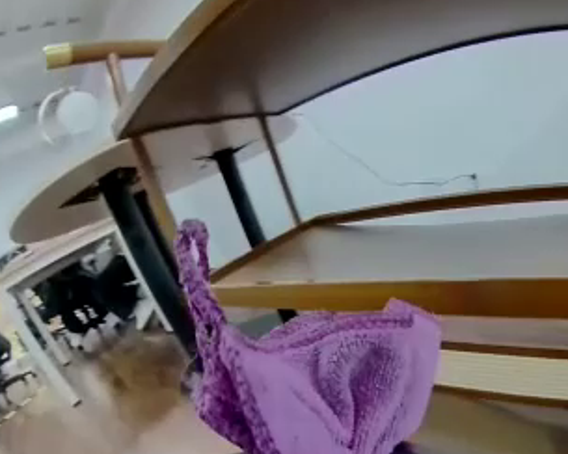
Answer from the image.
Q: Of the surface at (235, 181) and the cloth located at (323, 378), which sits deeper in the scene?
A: surface at (235, 181)
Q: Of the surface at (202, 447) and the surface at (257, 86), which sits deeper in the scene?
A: surface at (202, 447)
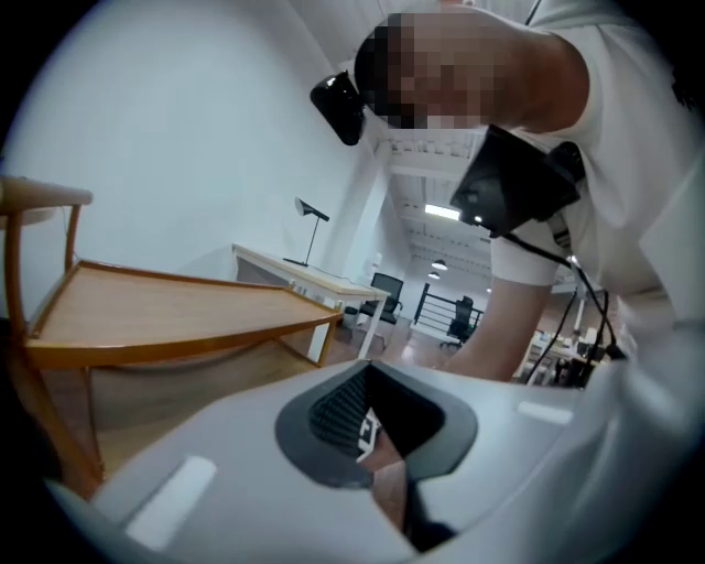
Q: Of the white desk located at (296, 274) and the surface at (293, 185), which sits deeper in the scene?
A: surface at (293, 185)
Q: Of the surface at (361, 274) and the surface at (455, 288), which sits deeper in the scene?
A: surface at (455, 288)
